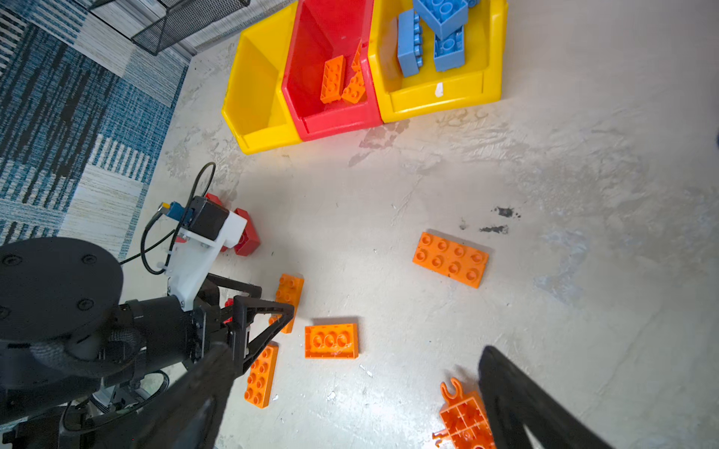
Grasp planning: width of the orange lego seen at (448, 257) (inches)?
Answer: 1.2 inches
Along the viewing direction, how far away is the orange brick seen at (260, 376) (inches)?
Answer: 12.2 inches
What's the depth to the orange lego seen at (448, 257) (inches)?
Answer: 9.6 inches
